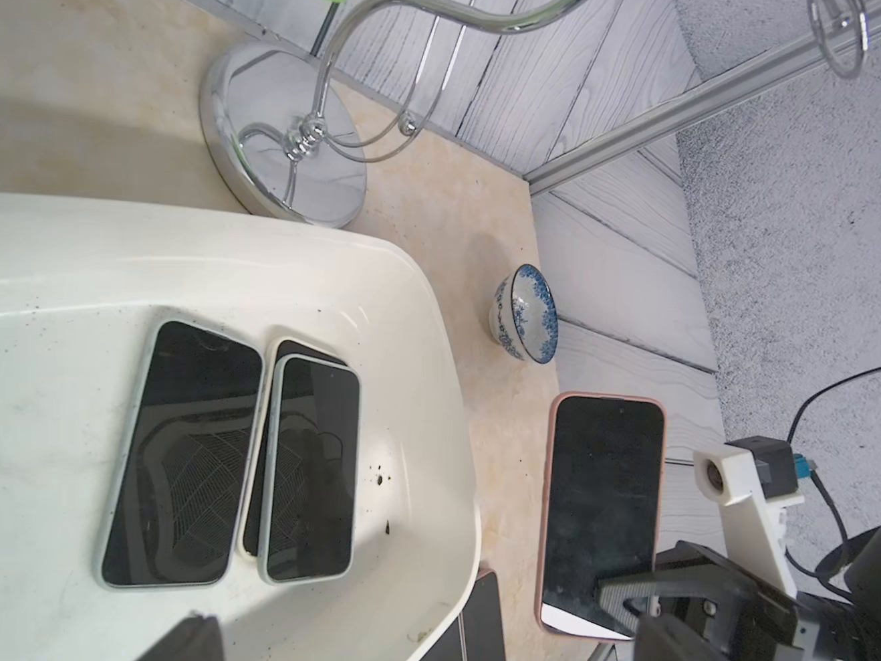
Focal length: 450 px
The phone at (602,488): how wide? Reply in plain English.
To grasp the phone at (602,488), the gripper must open about 64 millimeters.
